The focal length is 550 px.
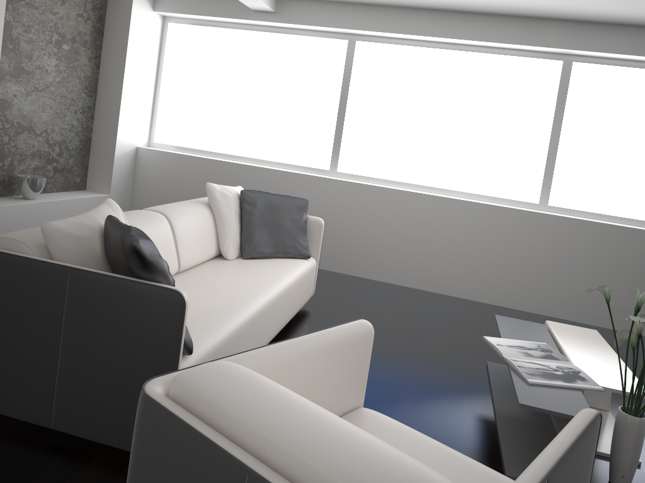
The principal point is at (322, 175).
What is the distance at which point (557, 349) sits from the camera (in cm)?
291

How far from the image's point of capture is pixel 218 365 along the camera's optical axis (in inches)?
49.5

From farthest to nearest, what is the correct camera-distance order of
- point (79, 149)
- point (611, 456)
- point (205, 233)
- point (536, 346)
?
point (79, 149) → point (205, 233) → point (536, 346) → point (611, 456)

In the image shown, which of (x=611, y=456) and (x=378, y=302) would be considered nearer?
(x=611, y=456)

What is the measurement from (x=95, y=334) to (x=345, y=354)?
35.5 inches

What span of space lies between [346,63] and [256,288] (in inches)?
116

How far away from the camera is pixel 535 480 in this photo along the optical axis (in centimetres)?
105

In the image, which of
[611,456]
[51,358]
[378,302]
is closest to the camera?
[51,358]

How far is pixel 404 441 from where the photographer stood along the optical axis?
1651 millimetres

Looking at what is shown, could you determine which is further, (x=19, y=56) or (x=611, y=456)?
(x=19, y=56)

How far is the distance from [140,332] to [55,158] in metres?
3.66

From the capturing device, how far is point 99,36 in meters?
5.35

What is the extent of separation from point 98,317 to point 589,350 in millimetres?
2489

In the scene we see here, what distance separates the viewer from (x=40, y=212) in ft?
15.0

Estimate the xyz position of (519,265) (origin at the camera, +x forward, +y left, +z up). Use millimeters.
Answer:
(4806, -1706, -787)

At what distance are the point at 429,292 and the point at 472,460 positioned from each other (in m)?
3.41

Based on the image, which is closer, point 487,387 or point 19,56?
point 487,387

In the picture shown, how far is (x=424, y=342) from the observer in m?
3.66

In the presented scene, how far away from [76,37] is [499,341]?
14.4 feet

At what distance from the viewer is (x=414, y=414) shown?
2.65 metres

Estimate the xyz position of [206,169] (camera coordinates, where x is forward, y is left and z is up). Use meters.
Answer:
(5.55, 1.16, 0.06)

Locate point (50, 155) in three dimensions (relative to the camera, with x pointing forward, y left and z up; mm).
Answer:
(4971, 2436, 180)

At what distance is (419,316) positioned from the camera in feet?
13.8
